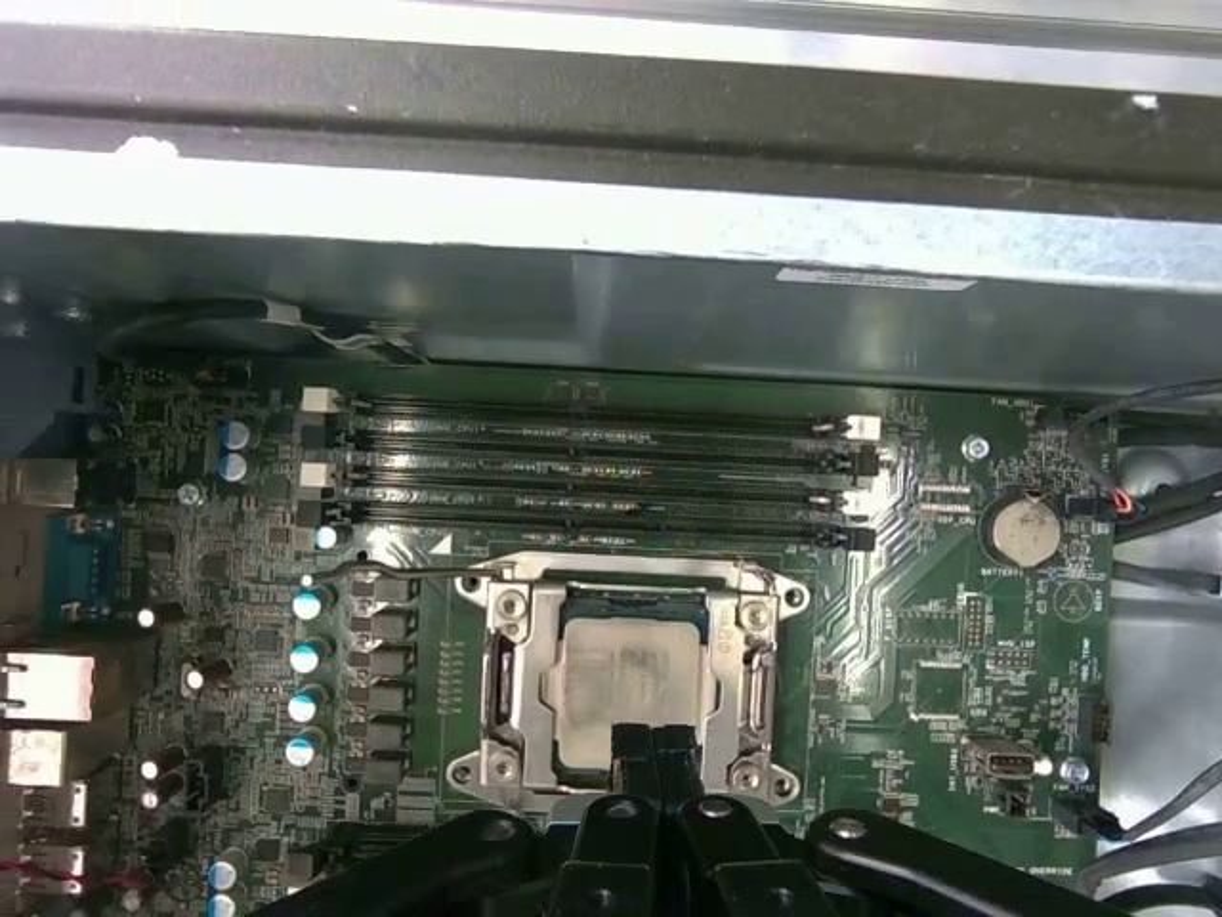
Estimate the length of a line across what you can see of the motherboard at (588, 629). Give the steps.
True size ~ 29.7 cm
Edge pixels: (45, 641), (1106, 618)
Size in the image = sqrt((1106 - 45)**2 + (641 - 618)**2) = 1061 px
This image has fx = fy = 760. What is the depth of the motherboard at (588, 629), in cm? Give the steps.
Depth = focal length * true size / size in the image = 760 * 29.7 / 1061 = 21.3 cm
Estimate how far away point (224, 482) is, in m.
0.22
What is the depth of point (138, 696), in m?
0.21
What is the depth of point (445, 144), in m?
0.07
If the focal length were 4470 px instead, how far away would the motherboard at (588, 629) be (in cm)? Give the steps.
Depth = focal length * true size / size in the image = 4470 * 29.7 / 1061 = 125.1 cm
